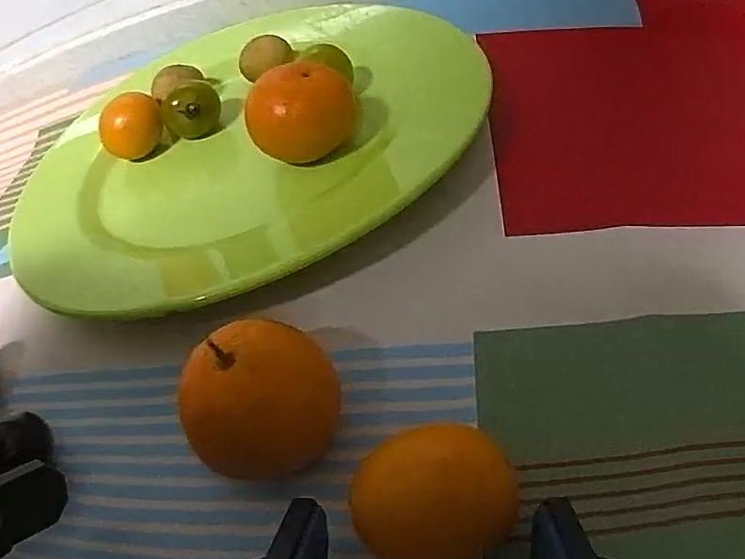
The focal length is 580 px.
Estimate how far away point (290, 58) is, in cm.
24.5
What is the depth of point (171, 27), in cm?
27.7
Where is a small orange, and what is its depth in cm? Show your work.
Position in the image: (433, 497)
Edge pixels: (350, 519), (517, 477)
Span in pixels = sqrt((517 - 350)^2 + (519 - 477)^2) = 172 px
Actual span ≈ 3.5 cm
Distance from the camera = focal length * actual span / span in pixels = 580 * 3.5 / 172 = 11.8 cm
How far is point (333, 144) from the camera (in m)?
0.197
